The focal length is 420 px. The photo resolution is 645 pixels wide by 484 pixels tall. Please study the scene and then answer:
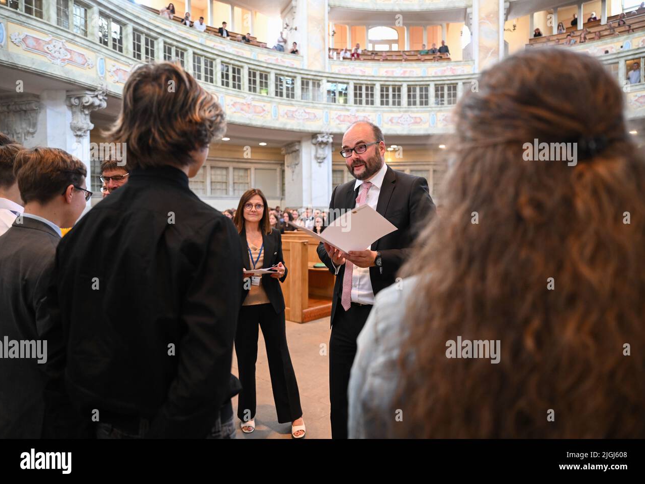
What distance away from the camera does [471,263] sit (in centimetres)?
71

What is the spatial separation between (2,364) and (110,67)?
12.0 metres

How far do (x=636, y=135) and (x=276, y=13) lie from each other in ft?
75.2

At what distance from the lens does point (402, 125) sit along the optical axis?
62.1 feet

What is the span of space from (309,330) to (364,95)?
49.2 feet

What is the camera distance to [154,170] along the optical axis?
128cm

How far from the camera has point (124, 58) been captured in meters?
12.0

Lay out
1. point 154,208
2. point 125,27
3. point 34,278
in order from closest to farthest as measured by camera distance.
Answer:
1. point 154,208
2. point 34,278
3. point 125,27

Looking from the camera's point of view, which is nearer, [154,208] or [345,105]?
[154,208]

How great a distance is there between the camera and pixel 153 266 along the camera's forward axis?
3.89ft

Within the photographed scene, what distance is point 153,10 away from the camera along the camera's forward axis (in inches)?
554

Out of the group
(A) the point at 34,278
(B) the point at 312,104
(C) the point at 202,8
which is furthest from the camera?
(C) the point at 202,8

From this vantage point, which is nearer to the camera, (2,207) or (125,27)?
(2,207)

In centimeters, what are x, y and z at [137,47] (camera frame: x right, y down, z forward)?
(-576, -605, 1301)

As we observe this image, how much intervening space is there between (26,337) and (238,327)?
1933 millimetres

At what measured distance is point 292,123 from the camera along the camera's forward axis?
17457mm

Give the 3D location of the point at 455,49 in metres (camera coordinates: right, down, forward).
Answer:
(8.03, -11.64, 25.30)

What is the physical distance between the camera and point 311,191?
18627 millimetres

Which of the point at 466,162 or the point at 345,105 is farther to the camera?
the point at 345,105

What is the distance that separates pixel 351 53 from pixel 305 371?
59.9 feet

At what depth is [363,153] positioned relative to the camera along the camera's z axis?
271cm

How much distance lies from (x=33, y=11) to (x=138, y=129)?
11.4 meters

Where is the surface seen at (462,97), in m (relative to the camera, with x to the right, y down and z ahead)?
(0.27, -0.28, 0.81)
